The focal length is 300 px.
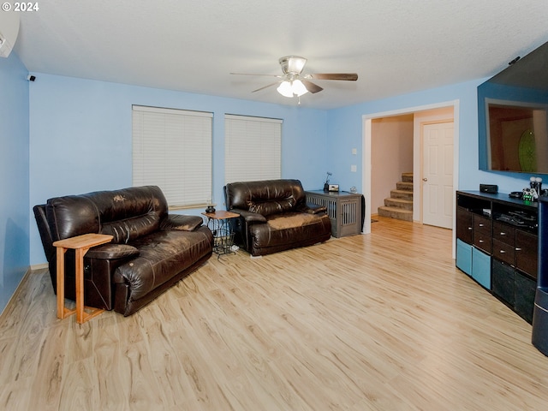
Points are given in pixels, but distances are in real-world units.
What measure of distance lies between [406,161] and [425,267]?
4638 millimetres

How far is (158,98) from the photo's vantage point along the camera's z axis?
444 centimetres

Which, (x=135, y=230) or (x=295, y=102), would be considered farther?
(x=295, y=102)

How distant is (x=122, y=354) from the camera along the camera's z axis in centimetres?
209

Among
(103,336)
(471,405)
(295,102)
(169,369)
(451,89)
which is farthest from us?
(295,102)

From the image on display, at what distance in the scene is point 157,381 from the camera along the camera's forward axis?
1.83 metres

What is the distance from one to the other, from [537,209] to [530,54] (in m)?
1.35

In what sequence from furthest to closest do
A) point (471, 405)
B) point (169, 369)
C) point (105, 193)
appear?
point (105, 193)
point (169, 369)
point (471, 405)

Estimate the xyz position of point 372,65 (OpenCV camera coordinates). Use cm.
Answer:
(112, -159, 337)

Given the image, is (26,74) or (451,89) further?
(451,89)

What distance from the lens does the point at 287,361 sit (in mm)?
2025

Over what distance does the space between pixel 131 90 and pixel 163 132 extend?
704 mm

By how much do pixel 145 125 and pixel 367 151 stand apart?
3872mm

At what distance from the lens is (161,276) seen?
285 centimetres

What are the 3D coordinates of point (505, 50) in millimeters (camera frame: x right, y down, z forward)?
(2262, -1518, 2891)

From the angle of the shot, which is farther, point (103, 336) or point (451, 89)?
point (451, 89)

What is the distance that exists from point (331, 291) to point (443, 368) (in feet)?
4.29

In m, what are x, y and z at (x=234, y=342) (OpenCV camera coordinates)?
(-0.30, 1.04, 2.24)

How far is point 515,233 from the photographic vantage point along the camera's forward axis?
8.69ft

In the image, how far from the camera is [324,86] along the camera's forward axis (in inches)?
167

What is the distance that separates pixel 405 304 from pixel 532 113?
6.74 ft

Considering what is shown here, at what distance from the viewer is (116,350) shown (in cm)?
213

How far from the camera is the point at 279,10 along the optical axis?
215 centimetres
